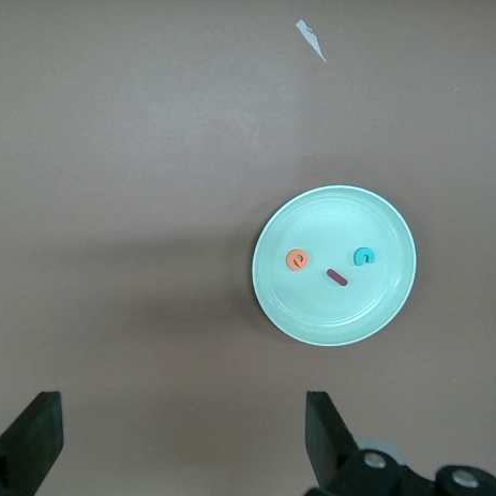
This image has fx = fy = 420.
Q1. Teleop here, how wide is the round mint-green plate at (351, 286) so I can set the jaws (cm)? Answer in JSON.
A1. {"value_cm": 19.5}

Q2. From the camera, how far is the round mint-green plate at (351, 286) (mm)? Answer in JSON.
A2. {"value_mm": 517}

